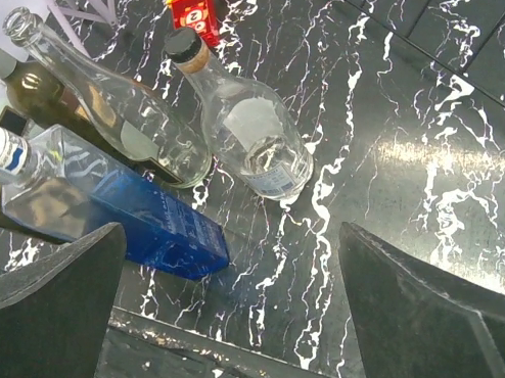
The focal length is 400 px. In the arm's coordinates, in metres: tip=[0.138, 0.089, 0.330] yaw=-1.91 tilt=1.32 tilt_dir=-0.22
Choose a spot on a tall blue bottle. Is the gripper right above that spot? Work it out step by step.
Tall blue bottle: pixel (64, 189)
Where the gripper would land: (360, 317)
Offset right in the picture ≈ -0.150 m
Offset up in the picture ≈ 0.066 m
Picture right, in the arm's axes = (cos(yaw), sin(yaw)) = (cos(-1.91), sin(-1.91)) = (-0.333, -0.943)
Picture up, in the arm's axes = (-sin(yaw), cos(yaw)) = (0.943, -0.333)
Move = offset right * picture right + offset up * picture up = -0.150 * (-0.333, -0.943) + 0.066 * (0.943, -0.333) = (0.112, 0.119) m
New position = tip + move = (0.138, 0.089) + (0.112, 0.119) = (0.250, 0.208) m
Length of the move = sqrt(0.112^2 + 0.119^2) = 0.163 m
Lined up (within 0.02 m)? 0.163 >= 0.02, so no
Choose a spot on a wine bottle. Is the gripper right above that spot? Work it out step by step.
Wine bottle: pixel (35, 92)
Where the gripper would land: (360, 317)
Offset right in the picture ≈ -0.307 m
Offset up in the picture ≈ 0.243 m
Picture right, in the arm's axes = (cos(yaw), sin(yaw)) = (cos(-1.91), sin(-1.91)) = (-0.333, -0.943)
Picture up, in the arm's axes = (-sin(yaw), cos(yaw)) = (0.943, -0.333)
Move = offset right * picture right + offset up * picture up = -0.307 * (-0.333, -0.943) + 0.243 * (0.943, -0.333) = (0.331, 0.209) m
New position = tip + move = (0.138, 0.089) + (0.331, 0.209) = (0.469, 0.298) m
Length of the move = sqrt(0.331^2 + 0.209^2) = 0.391 m
Lined up (within 0.02 m)? 0.391 >= 0.02, so no
